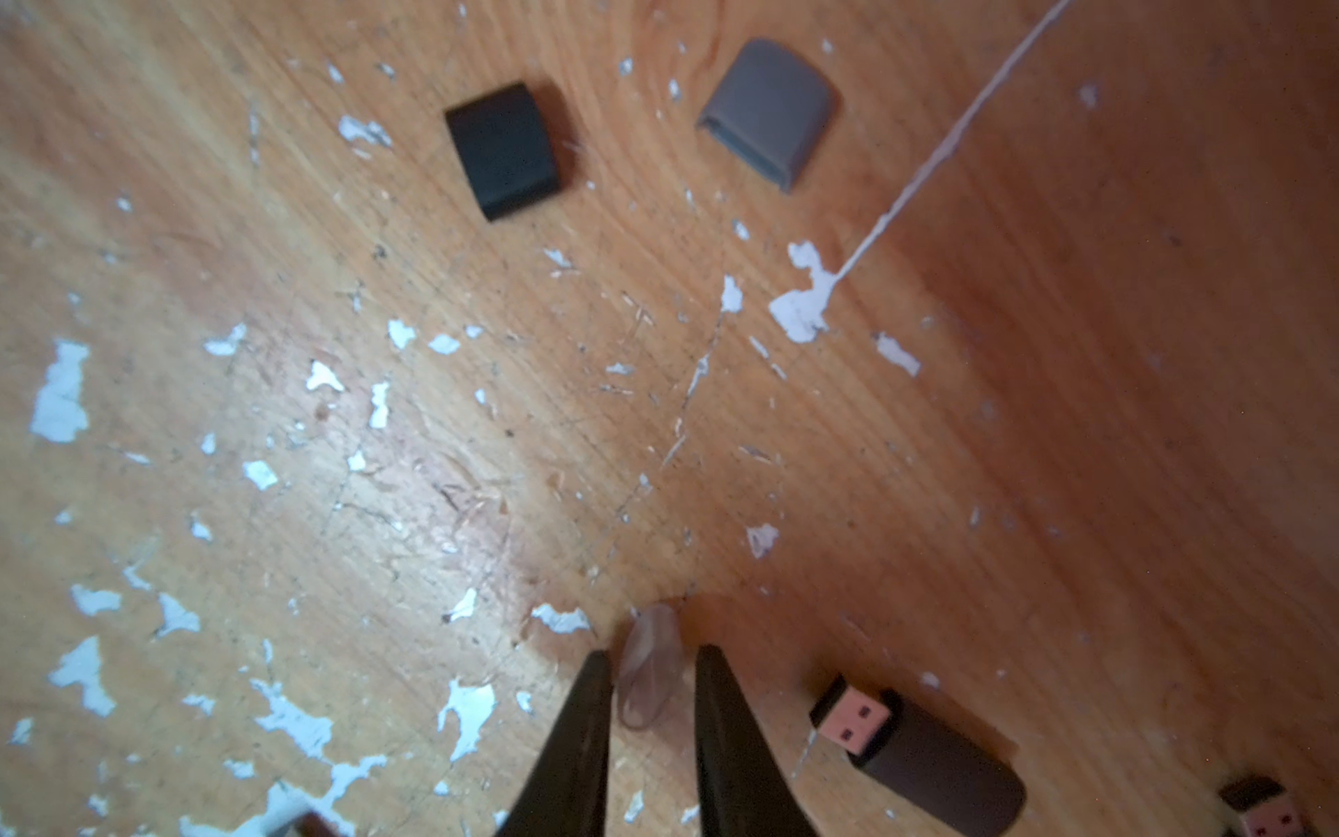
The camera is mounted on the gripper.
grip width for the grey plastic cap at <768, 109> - 1.9 cm
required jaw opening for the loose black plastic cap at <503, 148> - 1.5 cm
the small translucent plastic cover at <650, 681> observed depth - 9.7 cm
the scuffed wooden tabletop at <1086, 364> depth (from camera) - 9.3 cm
